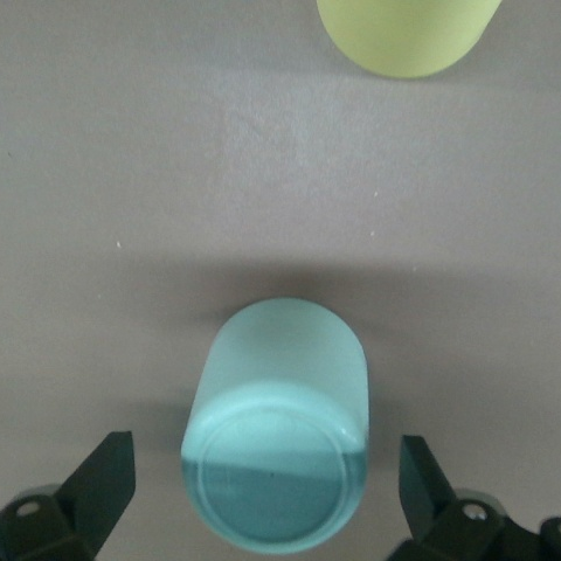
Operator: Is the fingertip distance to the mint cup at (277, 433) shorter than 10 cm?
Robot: yes
